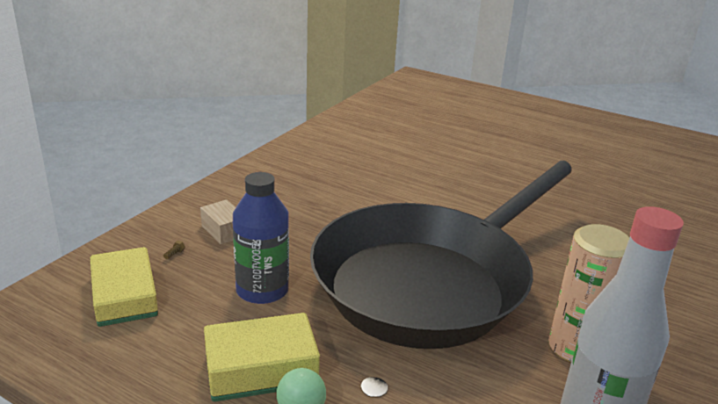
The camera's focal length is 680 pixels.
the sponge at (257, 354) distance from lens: 60.6 centimeters
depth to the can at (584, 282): 62.5 centimeters
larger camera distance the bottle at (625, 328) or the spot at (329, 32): the spot at (329, 32)
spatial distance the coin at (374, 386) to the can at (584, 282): 21.5 centimeters
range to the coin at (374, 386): 62.8 centimeters
